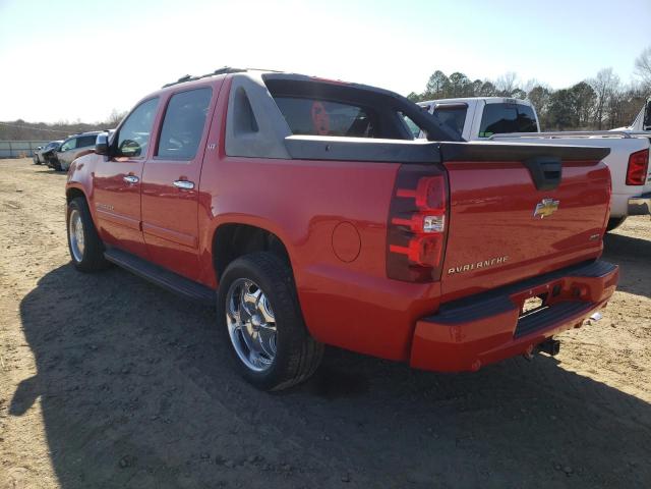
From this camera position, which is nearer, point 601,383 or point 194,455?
point 194,455

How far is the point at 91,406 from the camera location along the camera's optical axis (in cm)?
285

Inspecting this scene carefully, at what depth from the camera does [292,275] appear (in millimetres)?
2740

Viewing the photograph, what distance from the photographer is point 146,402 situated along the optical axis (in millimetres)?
2889

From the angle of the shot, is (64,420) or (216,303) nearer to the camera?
(64,420)

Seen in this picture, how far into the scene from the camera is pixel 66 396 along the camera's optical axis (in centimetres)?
295

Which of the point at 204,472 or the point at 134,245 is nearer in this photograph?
the point at 204,472

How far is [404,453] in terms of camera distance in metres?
2.42

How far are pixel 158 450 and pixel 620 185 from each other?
6.02m

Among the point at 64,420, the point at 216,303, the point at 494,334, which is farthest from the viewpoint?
the point at 216,303

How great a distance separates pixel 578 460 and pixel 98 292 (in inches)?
174

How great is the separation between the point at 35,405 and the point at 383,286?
7.48ft

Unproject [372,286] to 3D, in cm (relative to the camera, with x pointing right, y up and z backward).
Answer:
(22, -20, -219)

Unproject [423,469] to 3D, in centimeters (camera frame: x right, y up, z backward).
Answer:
(48, -110, -231)

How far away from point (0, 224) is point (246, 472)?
8.48m

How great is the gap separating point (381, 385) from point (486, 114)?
247 inches

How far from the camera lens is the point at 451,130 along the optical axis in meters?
4.33

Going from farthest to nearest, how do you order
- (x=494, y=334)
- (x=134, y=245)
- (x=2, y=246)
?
(x=2, y=246), (x=134, y=245), (x=494, y=334)

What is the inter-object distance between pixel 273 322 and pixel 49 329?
7.42ft

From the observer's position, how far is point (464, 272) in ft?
7.27

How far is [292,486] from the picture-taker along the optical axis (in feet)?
7.21

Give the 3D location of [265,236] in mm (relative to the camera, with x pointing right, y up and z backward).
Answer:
(-402, 52, -3191)

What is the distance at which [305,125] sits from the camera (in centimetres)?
346
